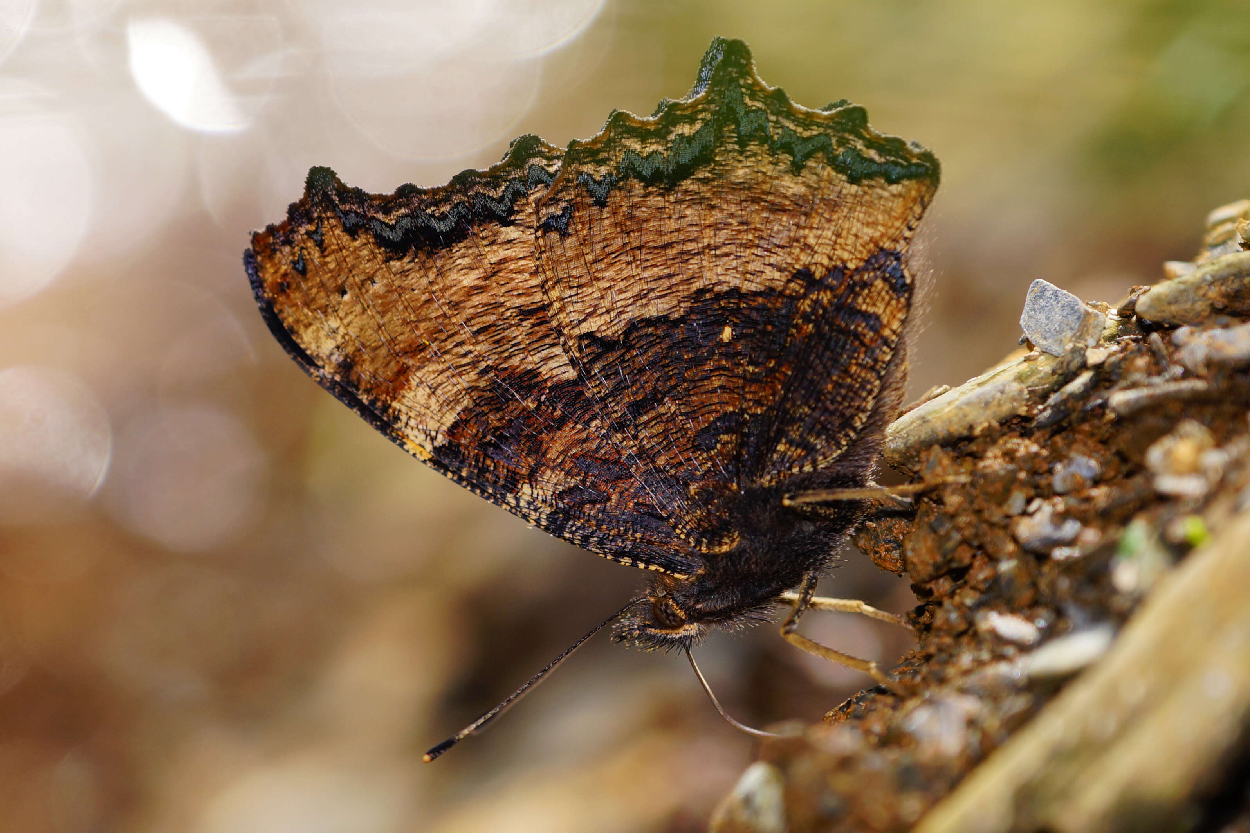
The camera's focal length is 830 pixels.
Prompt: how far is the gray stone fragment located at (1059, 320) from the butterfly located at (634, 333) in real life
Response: 2.3 cm

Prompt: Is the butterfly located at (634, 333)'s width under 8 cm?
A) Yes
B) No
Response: A)

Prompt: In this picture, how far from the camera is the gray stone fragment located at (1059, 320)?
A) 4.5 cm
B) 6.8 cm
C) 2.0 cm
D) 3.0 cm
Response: A)

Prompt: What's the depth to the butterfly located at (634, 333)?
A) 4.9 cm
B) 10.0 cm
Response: A)

